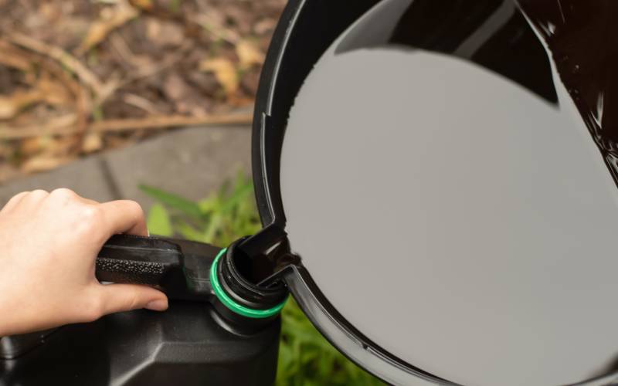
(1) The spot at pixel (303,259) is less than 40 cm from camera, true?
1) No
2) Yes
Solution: 1) No
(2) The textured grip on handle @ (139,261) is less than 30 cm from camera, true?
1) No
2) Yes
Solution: 1) No
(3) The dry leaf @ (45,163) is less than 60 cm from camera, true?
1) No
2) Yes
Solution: 1) No
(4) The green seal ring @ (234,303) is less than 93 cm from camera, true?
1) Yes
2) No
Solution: 1) Yes
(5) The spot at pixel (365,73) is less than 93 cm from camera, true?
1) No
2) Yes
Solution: 2) Yes
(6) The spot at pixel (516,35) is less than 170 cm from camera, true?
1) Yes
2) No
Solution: 1) Yes
